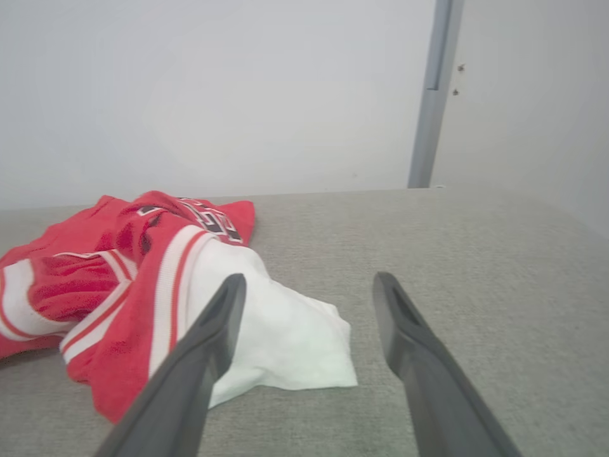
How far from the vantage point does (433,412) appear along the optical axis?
0.06 metres

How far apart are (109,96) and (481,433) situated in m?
0.59

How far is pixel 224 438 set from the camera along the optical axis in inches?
6.36

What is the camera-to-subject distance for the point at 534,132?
606 mm

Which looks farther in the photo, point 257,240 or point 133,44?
point 133,44

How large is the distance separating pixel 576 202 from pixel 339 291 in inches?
29.61

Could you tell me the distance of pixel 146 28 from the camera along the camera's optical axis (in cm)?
43.5

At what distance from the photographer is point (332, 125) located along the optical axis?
53.1 centimetres

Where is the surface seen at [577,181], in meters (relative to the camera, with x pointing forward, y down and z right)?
(0.666, -0.102, 0.594)

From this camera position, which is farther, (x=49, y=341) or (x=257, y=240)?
(x=257, y=240)

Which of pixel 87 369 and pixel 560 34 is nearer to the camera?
pixel 87 369

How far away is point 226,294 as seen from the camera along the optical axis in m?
0.09

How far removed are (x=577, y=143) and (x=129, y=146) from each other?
85.4 cm

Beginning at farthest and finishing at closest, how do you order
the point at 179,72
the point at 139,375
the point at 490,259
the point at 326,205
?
the point at 179,72 > the point at 326,205 > the point at 490,259 > the point at 139,375

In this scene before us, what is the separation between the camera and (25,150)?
1.653 ft

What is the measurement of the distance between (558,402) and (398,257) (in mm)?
139

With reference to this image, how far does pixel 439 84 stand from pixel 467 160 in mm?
175

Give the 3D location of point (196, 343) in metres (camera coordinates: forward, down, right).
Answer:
(0.076, 0.028, -0.026)

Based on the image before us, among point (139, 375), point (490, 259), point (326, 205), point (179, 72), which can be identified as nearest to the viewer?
point (139, 375)

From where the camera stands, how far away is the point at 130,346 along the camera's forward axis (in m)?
0.17

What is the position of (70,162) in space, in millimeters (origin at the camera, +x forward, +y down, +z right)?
(523, -112, -399)

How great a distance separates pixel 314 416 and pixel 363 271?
119 millimetres

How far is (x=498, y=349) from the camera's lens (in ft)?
0.65
